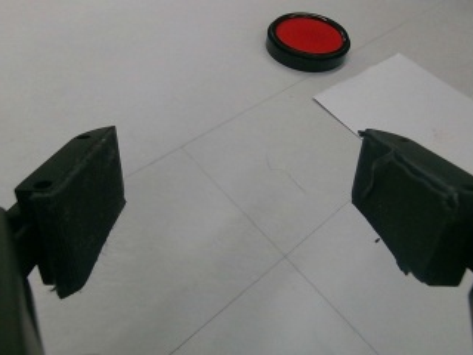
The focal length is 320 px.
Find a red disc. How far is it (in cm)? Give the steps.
Location: (305, 33)
Endpoints: (277, 36), (340, 36)
Size in pixels = 340 − 277 = 63 px
Physical size ≈ 5.4 cm
Depth = focal length × physical size ÷ size in pixels = 320 × 5.4 ÷ 63 = 27.4 cm
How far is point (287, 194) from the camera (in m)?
0.187
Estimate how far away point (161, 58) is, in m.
0.256
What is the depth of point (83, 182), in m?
0.082
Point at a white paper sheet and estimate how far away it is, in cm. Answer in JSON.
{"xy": [393, 99], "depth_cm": 24.1}
